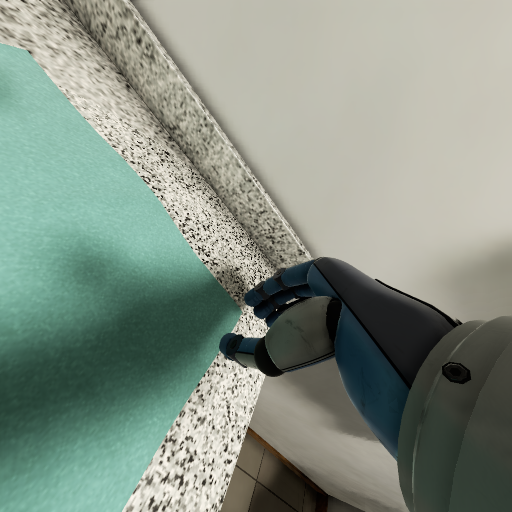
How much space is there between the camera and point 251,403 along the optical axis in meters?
0.185

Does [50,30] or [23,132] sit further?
[50,30]

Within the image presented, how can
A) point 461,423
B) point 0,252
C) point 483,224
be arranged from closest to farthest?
point 461,423 < point 0,252 < point 483,224

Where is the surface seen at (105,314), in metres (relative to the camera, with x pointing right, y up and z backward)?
(-0.106, -0.041, -0.131)

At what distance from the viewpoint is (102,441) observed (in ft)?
0.360

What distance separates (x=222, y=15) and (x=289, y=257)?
25.4cm

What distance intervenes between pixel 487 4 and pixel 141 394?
34.1cm

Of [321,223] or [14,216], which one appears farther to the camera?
[321,223]

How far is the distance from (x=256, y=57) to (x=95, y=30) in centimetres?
18.7

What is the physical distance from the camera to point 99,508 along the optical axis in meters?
0.100

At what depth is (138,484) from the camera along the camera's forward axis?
4.48 inches

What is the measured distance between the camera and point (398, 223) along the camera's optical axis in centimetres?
20.5

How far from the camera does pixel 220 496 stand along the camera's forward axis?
0.140 meters

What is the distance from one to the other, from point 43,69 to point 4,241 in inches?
6.47

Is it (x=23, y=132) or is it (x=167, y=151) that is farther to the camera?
(x=167, y=151)

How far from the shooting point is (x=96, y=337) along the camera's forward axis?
0.406 ft

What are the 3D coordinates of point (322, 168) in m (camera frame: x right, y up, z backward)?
(0.072, 0.095, -0.204)

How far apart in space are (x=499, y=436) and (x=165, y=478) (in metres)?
0.181

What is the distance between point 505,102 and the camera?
136 millimetres

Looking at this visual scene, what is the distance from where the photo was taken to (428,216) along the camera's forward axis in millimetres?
191

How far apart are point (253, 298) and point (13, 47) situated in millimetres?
280

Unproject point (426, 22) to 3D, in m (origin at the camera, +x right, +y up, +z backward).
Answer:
(0.119, 0.163, -0.130)

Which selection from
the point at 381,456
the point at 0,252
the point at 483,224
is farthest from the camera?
the point at 381,456
